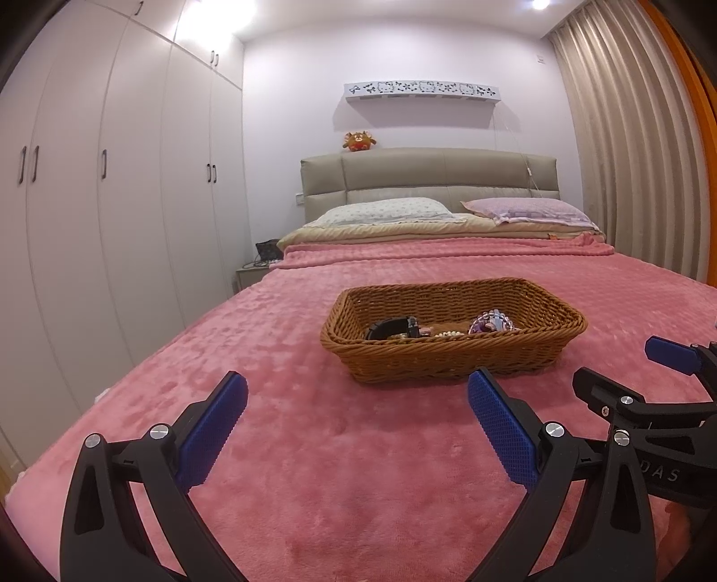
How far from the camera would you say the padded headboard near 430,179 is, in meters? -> 1.638 meters or so.
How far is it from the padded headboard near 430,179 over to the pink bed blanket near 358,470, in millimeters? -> Around 1776 millimeters.
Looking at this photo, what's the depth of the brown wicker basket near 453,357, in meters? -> 0.249 meters from the camera.
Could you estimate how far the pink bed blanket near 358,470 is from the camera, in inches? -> Close to 6.7 inches.
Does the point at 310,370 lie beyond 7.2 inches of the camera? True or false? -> True.
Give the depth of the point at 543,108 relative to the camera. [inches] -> Around 60.0 inches.
